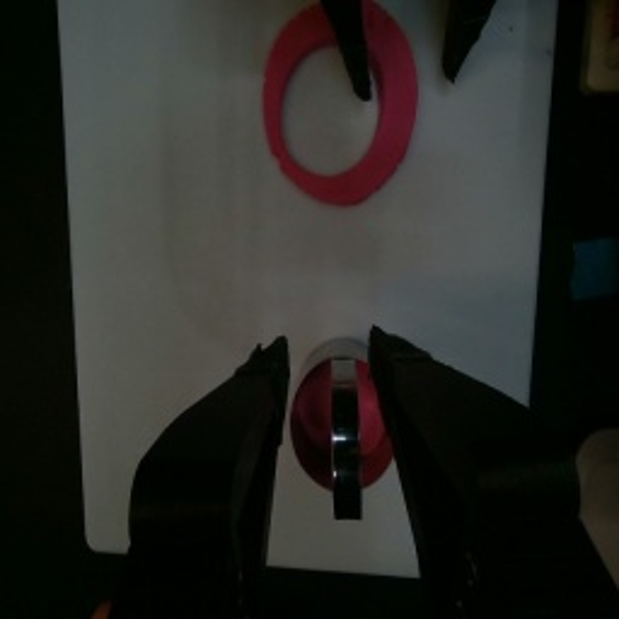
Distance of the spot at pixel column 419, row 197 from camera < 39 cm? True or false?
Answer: True.
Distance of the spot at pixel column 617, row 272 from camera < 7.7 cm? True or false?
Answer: False.
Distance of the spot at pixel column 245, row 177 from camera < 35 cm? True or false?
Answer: True.
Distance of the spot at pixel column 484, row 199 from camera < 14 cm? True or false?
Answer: False.
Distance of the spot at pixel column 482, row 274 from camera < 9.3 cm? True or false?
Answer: False.
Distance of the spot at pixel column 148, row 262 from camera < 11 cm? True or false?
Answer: False.
